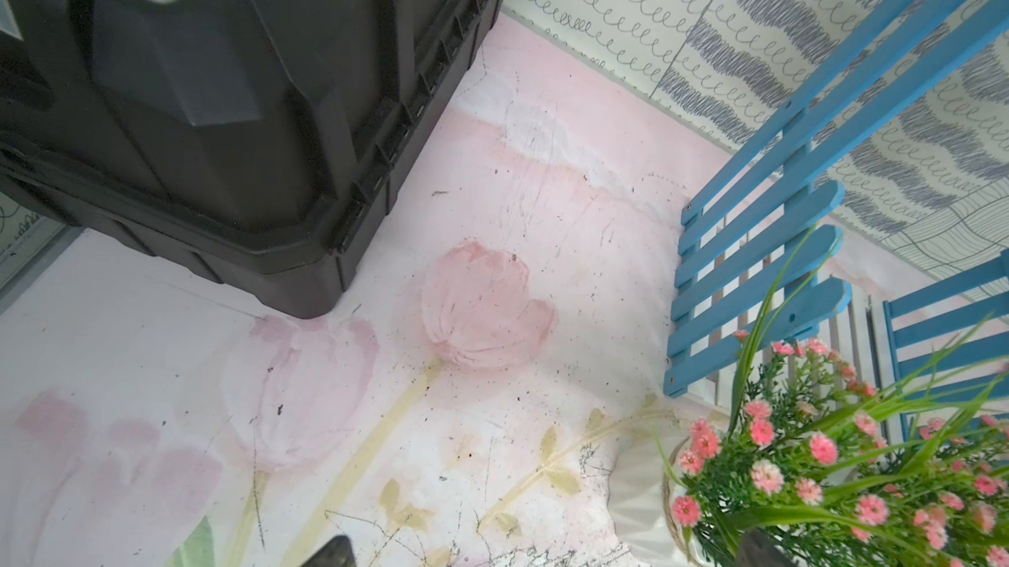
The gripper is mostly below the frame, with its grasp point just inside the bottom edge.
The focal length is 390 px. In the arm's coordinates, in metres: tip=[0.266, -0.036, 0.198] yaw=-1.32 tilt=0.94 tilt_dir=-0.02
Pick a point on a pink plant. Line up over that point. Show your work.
Pink plant: at (825, 453)
Spot straight below the gripper: (449, 535)
Offset right in the picture ≈ 0.109 m
Offset up in the picture ≈ 0.028 m
Picture right, in the arm's axes = (cos(yaw), sin(yaw)) = (cos(-1.32), sin(-1.32)) = (0.248, -0.969)
Picture up, in the arm's axes = (-sin(yaw), cos(yaw)) = (0.969, 0.248)
Move = offset right · picture right + offset up · picture up = 0.109 · (0.248, -0.969) + 0.028 · (0.969, 0.248) = (0.054, -0.099) m
New position = tip + move = (0.266, -0.036) + (0.054, -0.099) = (0.320, -0.135) m
Length of the move = √(0.054² + (-0.099)²) = 0.113 m
Lined up before moving (within 0.02 m)? 0.113 ≥ 0.02, so no
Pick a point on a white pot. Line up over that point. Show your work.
White pot: at (636, 503)
Spot straight below the gripper: (449, 535)
Offset right in the picture ≈ 0.115 m
Offset up in the picture ≈ 0.018 m
Picture right, in the arm's axes = (cos(yaw), sin(yaw)) = (cos(-1.32), sin(-1.32)) = (0.248, -0.969)
Picture up, in the arm's axes = (-sin(yaw), cos(yaw)) = (0.969, 0.248)
Move = offset right · picture right + offset up · picture up = 0.115 · (0.248, -0.969) + 0.018 · (0.969, 0.248) = (0.046, -0.107) m
New position = tip + move = (0.266, -0.036) + (0.046, -0.107) = (0.312, -0.143) m
Length of the move = √(0.046² + (-0.107)²) = 0.116 m
Lined up before moving (within 0.02 m)? 0.116 ≥ 0.02, so no
